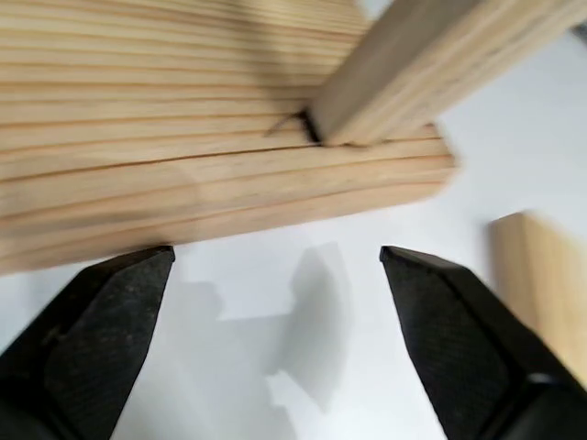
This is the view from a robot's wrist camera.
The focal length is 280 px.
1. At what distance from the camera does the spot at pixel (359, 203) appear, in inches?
about 5.0 inches
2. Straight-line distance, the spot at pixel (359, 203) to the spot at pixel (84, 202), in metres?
about 0.102 metres
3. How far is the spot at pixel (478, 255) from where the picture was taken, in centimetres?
about 14.8 centimetres
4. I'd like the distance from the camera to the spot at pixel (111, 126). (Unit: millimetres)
about 86 millimetres
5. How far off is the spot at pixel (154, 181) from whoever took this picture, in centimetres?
about 8.4 centimetres
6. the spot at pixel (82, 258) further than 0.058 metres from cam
yep
